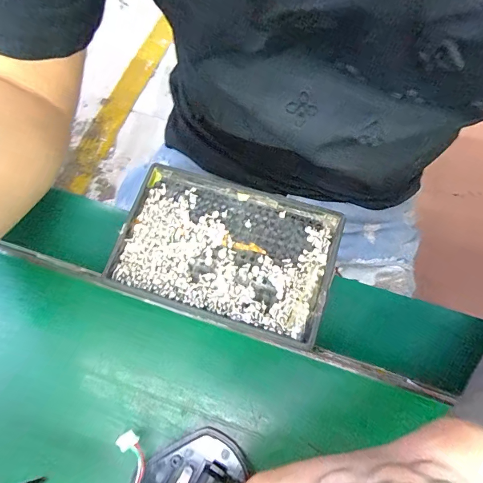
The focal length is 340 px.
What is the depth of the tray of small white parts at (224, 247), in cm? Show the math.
Edge pixels: (124, 224), (331, 285)
Real size ≈ 14.0 cm
Size in pixels = √((331 - 124)² + (285 - 224)²) = 216 px
Distance = focal length · real size / size in pixels = 340 · 14.0 / 216 = 22.0 cm
